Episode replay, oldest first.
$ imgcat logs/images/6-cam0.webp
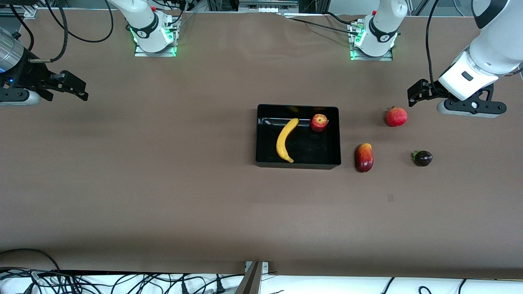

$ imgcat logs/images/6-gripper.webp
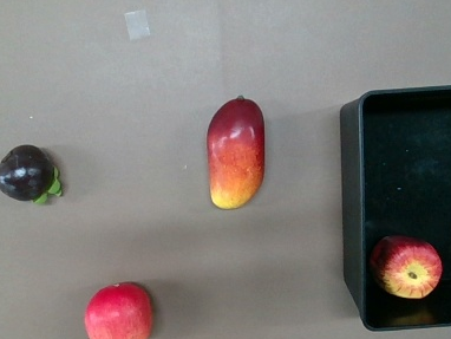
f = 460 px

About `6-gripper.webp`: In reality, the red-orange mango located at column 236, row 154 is 6.2 centimetres wide.
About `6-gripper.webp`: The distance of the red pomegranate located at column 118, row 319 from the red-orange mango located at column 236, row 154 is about 22.1 centimetres.
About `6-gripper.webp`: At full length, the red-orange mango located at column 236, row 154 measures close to 11.8 centimetres.
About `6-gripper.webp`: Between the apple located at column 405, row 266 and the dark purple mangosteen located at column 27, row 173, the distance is 41.8 centimetres.
